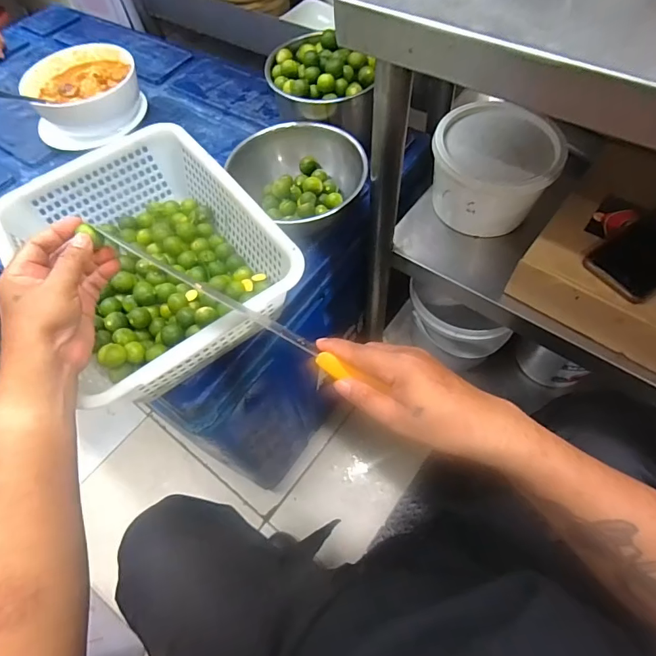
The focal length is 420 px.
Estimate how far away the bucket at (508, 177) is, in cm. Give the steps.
Edge pixels: (498, 99), (498, 237)
True span ≈ 19.7 cm
Apparent span = 237 - 99 = 138 px
Distance from the camera = focal length · true span / apparent span = 420 · 19.7 / 138 = 60.0 cm
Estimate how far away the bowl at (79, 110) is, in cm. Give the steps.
Edge pixels: (18, 89), (140, 90)
True span ≈ 21.8 cm
Apparent span = √((140 - 18)² + (90 - 89)²) = 122 px
Distance from the camera = focal length · true span / apparent span = 420 · 21.8 / 122 = 75.0 cm
